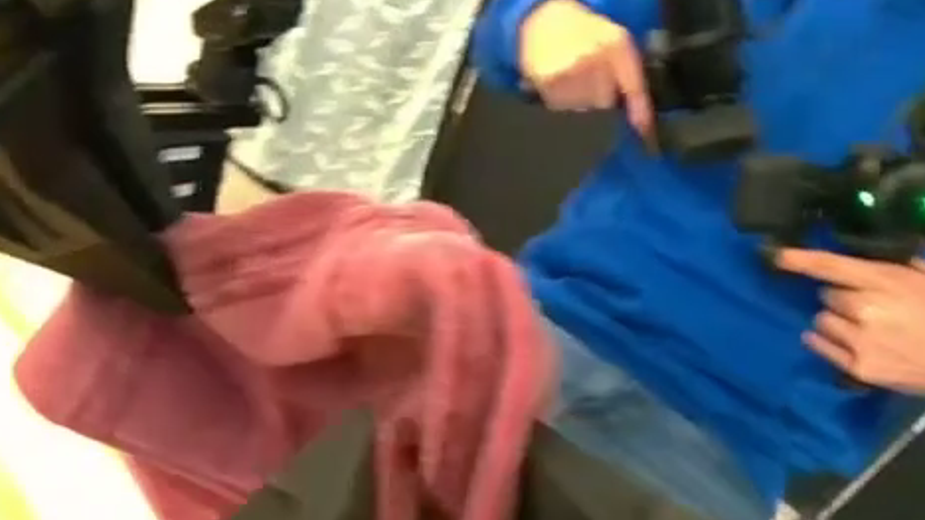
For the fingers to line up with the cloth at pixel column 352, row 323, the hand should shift 1.7 centimetres to the left.
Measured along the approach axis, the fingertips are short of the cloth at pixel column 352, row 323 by 0.8 centimetres.
